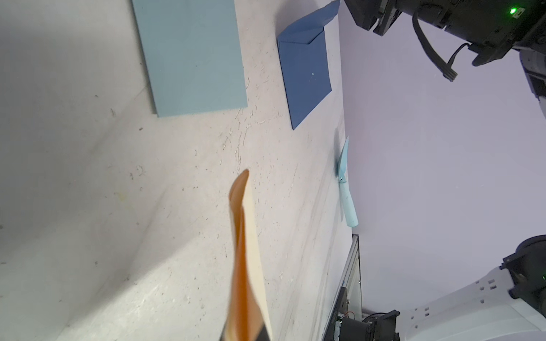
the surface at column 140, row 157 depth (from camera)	14 cm
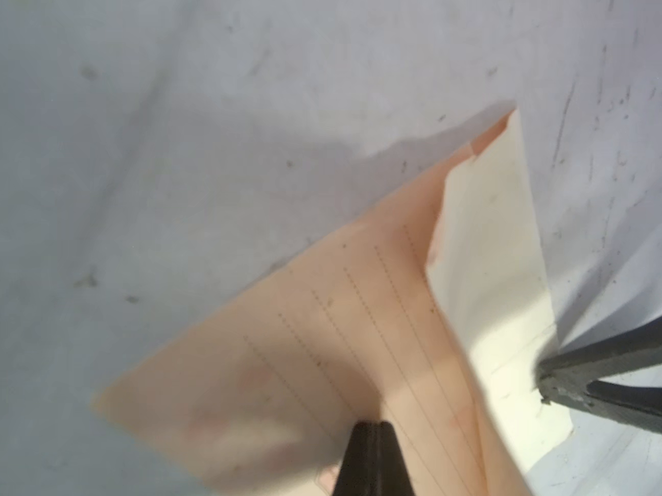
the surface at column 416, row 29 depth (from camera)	6 cm
